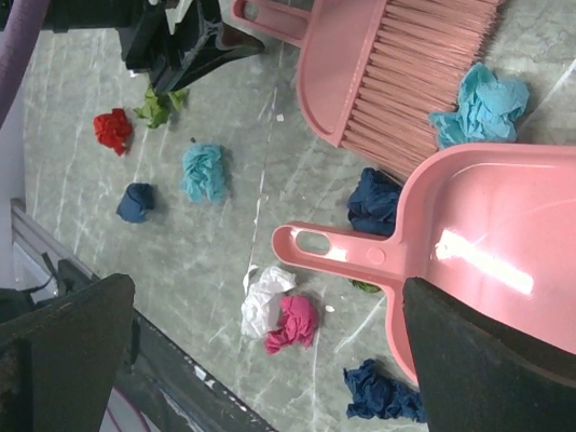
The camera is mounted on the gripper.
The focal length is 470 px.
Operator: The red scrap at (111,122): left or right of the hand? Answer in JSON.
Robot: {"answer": "left"}
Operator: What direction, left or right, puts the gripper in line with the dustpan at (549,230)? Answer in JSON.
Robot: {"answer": "right"}
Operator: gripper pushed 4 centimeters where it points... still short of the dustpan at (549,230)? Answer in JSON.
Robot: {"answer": true}
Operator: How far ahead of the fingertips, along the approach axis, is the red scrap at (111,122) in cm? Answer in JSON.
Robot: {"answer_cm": 29.9}
